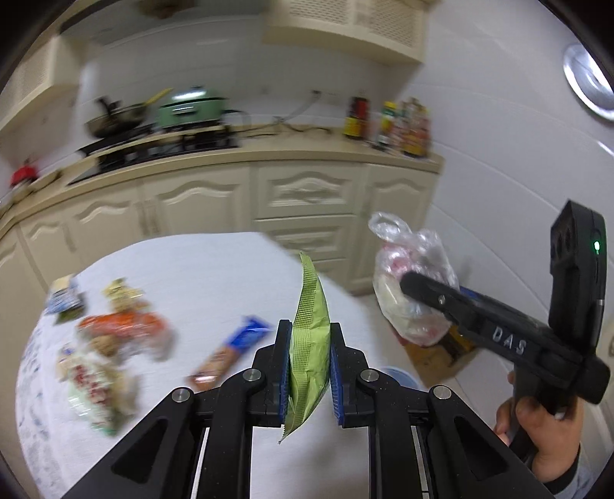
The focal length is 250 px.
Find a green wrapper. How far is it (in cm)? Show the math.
Location: (310, 340)
Edge pixels: (290, 345), (329, 349)
Apparent size = √((329 - 290)² + (349 - 345)²) = 39 px
Actual size ≈ 1.7 cm
Depth = focal length × actual size / apparent size = 250 × 1.7 / 39 = 10.9 cm
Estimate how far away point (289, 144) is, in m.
0.853
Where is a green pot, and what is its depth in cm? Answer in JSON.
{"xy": [199, 104], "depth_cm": 65.2}
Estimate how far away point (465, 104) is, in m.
0.676
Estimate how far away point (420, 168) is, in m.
0.931
